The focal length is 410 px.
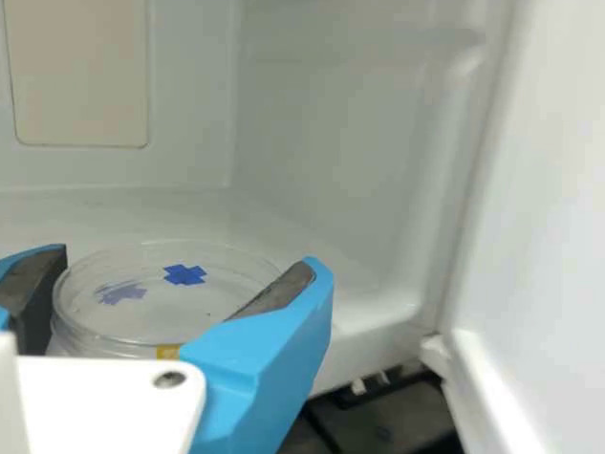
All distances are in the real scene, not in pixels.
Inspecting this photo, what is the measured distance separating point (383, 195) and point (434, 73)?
0.240 feet

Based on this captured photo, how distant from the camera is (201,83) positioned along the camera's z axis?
389 mm

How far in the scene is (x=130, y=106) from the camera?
0.369 metres

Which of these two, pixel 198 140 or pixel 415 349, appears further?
pixel 198 140

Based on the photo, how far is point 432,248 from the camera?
0.226m

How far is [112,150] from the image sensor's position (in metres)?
0.374

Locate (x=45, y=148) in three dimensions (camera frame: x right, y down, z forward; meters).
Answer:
(-0.212, -0.065, 0.350)

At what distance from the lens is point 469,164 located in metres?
0.203

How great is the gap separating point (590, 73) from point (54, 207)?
1.137 ft

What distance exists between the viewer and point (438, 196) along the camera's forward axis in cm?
21.8

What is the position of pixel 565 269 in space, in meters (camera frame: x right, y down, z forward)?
(0.096, 0.015, 0.154)

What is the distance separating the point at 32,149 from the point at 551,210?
371 mm

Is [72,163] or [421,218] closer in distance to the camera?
[421,218]

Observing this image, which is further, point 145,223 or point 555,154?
point 145,223

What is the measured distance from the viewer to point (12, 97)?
33.0 cm

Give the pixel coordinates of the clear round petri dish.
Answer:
(148, 318)

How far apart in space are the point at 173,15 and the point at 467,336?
34.1 cm

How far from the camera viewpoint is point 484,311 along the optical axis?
19.2 centimetres
